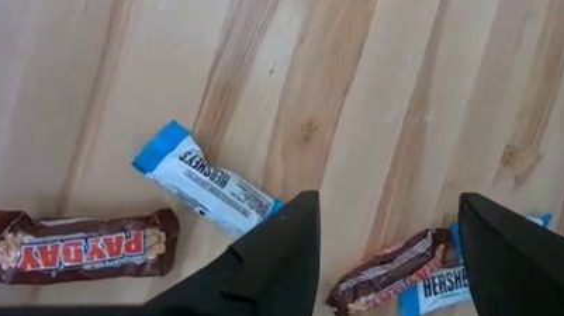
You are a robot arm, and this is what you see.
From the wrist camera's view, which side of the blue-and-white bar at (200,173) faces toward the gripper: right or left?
right

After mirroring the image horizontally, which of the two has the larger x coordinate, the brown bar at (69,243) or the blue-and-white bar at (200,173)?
the brown bar

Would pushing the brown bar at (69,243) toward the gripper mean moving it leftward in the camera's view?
no

